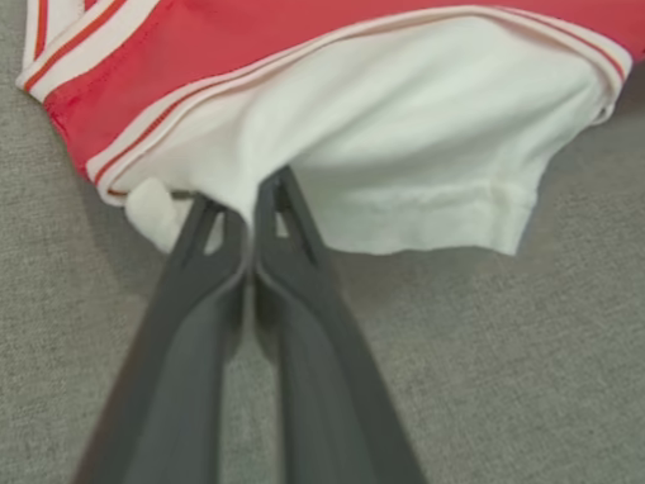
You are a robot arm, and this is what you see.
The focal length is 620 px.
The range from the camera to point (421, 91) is 13.9 cm.
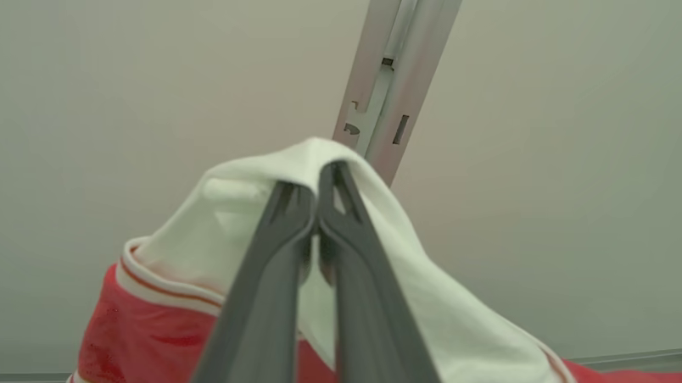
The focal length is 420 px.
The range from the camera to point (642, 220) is 58.4 cm.
